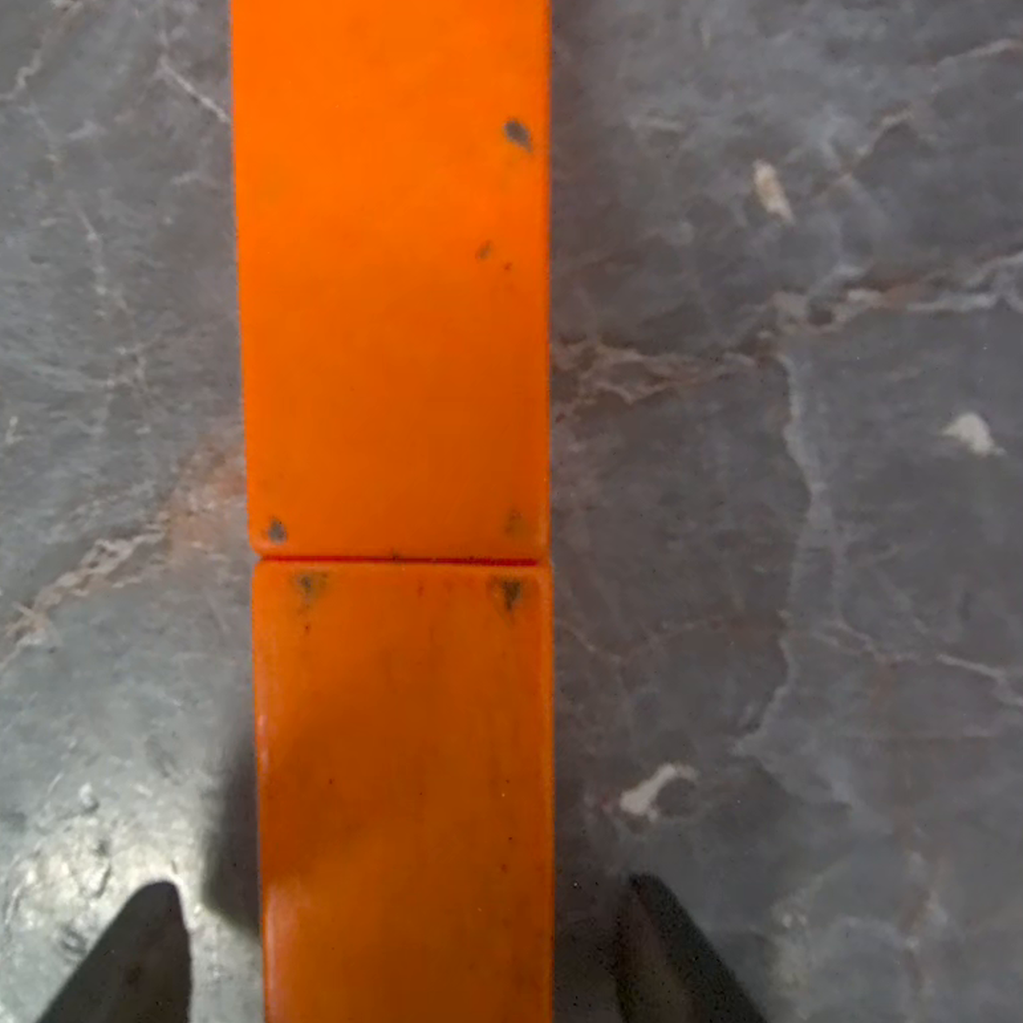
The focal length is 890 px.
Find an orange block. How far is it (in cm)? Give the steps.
Pixel: (396, 656)
Edge pixels: (262, 915), (550, 912)
Apparent size = √((550 - 262)² + (915 - 912)²) = 288 px
Actual size ≈ 2.8 cm
Distance from the camera = focal length · actual size / apparent size = 890 · 2.8 / 288 = 8.7 cm
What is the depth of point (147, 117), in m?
0.102
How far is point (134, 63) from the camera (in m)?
0.102
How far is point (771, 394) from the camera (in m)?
0.095
